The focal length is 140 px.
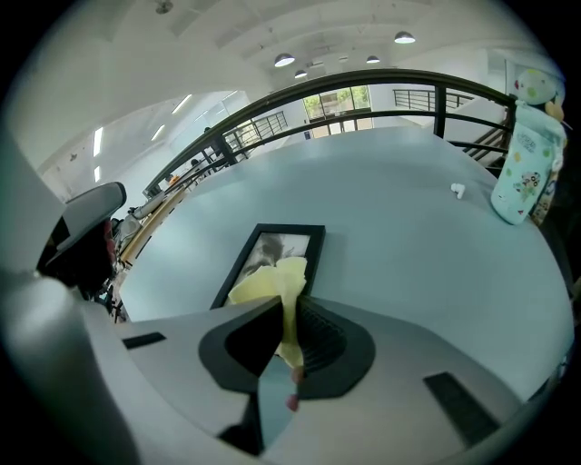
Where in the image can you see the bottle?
[526,173]

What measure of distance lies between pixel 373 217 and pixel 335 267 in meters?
0.093

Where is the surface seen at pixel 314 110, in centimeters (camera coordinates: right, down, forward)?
(108.4, -483.4, 460.3)

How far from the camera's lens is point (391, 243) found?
5.44 inches

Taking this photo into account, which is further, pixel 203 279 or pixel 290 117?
pixel 290 117

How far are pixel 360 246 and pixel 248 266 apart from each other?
151mm

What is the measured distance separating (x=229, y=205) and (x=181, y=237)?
0.579 feet

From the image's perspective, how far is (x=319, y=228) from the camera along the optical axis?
0.595ft

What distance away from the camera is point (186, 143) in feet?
14.286

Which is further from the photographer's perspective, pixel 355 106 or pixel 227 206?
pixel 355 106

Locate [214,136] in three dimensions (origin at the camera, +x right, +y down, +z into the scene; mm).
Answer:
(-528, -635, 792)

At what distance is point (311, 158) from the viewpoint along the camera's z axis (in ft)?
1.264

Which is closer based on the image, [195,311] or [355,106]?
[195,311]

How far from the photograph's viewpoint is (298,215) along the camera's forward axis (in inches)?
8.95

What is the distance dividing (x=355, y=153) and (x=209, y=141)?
1.016 meters

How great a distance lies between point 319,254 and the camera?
160 mm

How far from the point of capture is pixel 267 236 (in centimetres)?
20.7

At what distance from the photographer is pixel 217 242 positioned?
0.835 feet

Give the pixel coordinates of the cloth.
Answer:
[273,281]
